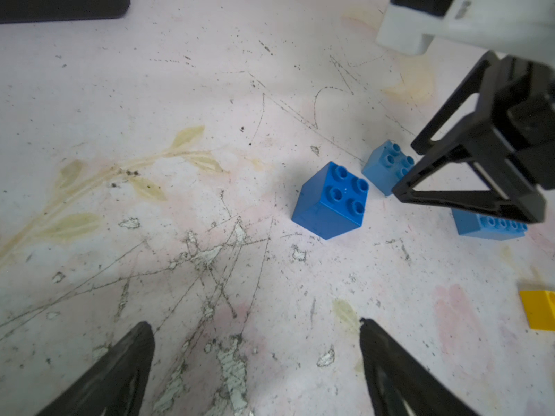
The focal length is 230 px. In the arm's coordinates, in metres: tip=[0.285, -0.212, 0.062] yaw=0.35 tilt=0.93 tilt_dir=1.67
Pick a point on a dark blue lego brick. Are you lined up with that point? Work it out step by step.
Dark blue lego brick: pixel (329, 211)
Going straight down, the gripper lands at: (231, 328)
Error right in the image ≈ 0.051 m
Error up in the image ≈ 0.061 m
Image right, in the arm's axes = (cos(yaw), sin(yaw)) = (cos(0.35), sin(0.35)) = (0.939, 0.343)
Image up, in the arm's axes = (-sin(yaw), cos(yaw)) = (-0.343, 0.939)
Move = error right * image right + error up * image up = 0.051 * (0.939, 0.343) + 0.061 * (-0.343, 0.939) = (0.027, 0.075) m
New position = tip + move = (0.285, -0.212) + (0.027, 0.075) = (0.312, -0.137) m
Length of the move = sqrt(0.027^2 + 0.075^2) = 0.080 m
Lined up (within 0.02 m)? 0.080 >= 0.02, so no
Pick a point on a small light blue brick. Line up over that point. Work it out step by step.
Small light blue brick: pixel (479, 226)
Going straight down, the gripper lands at: (231, 328)
Error right in the image ≈ 0.223 m
Error up in the image ≈ 0.073 m
Image right, in the arm's axes = (cos(yaw), sin(yaw)) = (cos(0.35), sin(0.35)) = (0.939, 0.343)
Image up, in the arm's axes = (-sin(yaw), cos(yaw)) = (-0.343, 0.939)
Move = error right * image right + error up * image up = 0.223 * (0.939, 0.343) + 0.073 * (-0.343, 0.939) = (0.184, 0.145) m
New position = tip + move = (0.285, -0.212) + (0.184, 0.145) = (0.469, -0.067) m
Length of the move = sqrt(0.184^2 + 0.145^2) = 0.234 m
Lined up to begin with (within 0.02 m)? 0.234 >= 0.02, so no
